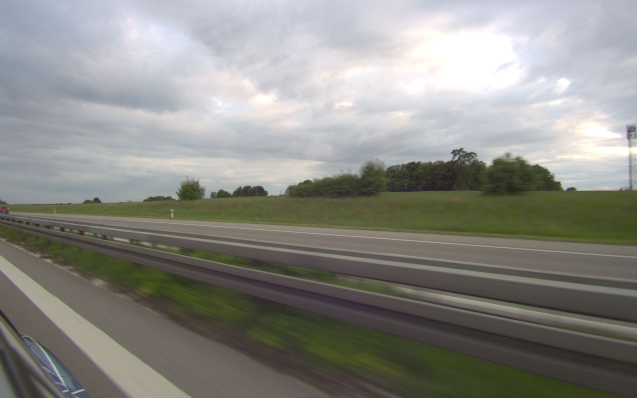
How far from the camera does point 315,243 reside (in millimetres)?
14573

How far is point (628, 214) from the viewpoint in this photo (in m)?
17.2

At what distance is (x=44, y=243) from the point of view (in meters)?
12.5

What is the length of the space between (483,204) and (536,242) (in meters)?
10.1

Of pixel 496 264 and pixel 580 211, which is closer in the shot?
pixel 496 264

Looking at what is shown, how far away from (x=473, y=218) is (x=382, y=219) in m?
6.06

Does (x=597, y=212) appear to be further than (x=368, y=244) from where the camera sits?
Yes

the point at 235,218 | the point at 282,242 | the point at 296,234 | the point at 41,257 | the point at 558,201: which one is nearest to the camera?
the point at 41,257

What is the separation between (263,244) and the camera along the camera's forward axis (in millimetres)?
14429

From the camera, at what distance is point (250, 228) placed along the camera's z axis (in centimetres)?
2325

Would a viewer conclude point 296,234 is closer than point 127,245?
No

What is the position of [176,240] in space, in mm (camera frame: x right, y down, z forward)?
(-4419, 1333, 10646)

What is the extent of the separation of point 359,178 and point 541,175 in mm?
16521

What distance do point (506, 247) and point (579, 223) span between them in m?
8.49

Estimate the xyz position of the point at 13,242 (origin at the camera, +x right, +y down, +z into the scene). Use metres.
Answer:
(-12.10, 1.77, 13.36)

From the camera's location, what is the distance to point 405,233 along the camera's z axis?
18.3m

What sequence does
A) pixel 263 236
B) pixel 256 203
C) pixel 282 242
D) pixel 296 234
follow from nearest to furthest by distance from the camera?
pixel 282 242 → pixel 263 236 → pixel 296 234 → pixel 256 203

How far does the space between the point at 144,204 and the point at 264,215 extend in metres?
39.4

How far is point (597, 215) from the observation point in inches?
707

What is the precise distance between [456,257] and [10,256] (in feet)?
43.5

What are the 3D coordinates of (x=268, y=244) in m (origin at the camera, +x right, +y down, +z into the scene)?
(-1.96, 1.96, 14.38)

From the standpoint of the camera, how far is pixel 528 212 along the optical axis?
20.8m

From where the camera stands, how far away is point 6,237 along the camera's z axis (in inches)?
623
